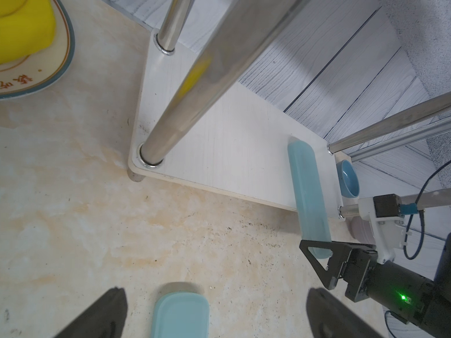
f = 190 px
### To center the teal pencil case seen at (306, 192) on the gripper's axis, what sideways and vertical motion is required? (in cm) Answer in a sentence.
It's 17.9 cm right and 8.8 cm down in the gripper's frame.

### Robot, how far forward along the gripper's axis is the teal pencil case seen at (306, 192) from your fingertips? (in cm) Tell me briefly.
The teal pencil case seen at (306, 192): 25.4 cm.

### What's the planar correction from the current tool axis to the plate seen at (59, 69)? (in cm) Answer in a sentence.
Move 17.7 cm left and 9.8 cm up.

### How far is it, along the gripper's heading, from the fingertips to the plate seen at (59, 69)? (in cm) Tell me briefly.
Around 19.7 cm to go.

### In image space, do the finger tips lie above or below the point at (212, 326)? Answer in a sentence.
The finger tips appear above the point at (212, 326) in the photo.

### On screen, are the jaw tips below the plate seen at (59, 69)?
Yes.

